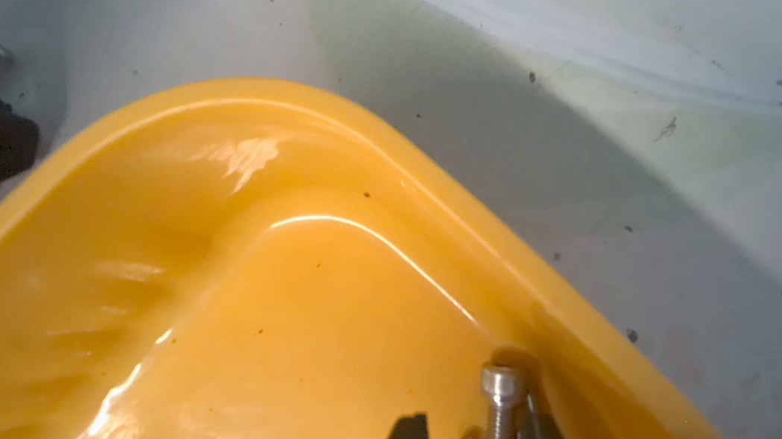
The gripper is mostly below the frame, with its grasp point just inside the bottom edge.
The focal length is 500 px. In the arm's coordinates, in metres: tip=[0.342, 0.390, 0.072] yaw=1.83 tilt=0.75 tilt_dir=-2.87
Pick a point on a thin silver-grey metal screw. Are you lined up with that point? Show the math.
Thin silver-grey metal screw: pixel (506, 388)
Where the gripper would land if it went straight down: (463, 388)
Gap right in the picture ≈ 0.011 m
Gap up in the picture ≈ 0.002 m
Picture right, in the arm's axes = (cos(yaw), sin(yaw)) = (cos(1.83), sin(1.83)) = (-0.256, 0.967)
Picture up, in the arm's axes = (-sin(yaw), cos(yaw)) = (-0.967, -0.256)
Move = gap right × picture right + gap up × picture up = 0.011 × (-0.256, 0.967) + 0.002 × (-0.967, -0.256) = (-0.005, 0.010) m
New position = tip + move = (0.342, 0.390) + (-0.005, 0.010) = (0.337, 0.400) m
Distance to move = √((-0.005)² + 0.010²) = 0.011 m
Lined up (within 0.02 m)? 0.011 < 0.02, so yes
